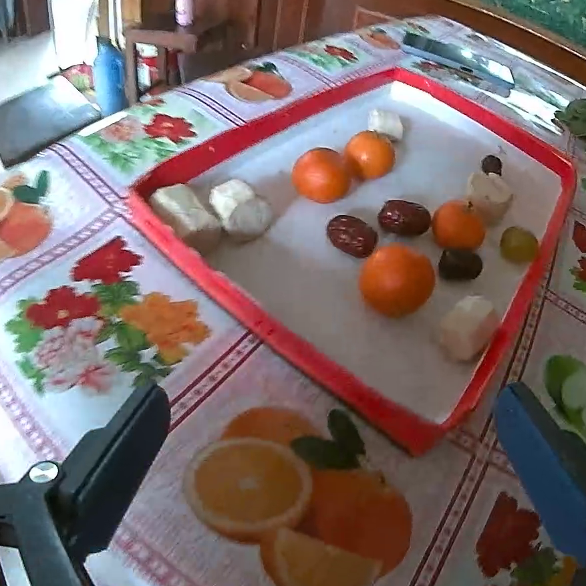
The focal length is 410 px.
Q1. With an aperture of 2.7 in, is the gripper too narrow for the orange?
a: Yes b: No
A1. b

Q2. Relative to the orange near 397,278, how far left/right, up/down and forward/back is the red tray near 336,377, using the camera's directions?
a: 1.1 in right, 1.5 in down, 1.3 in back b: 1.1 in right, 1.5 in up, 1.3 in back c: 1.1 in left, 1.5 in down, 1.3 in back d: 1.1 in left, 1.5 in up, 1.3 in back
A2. c

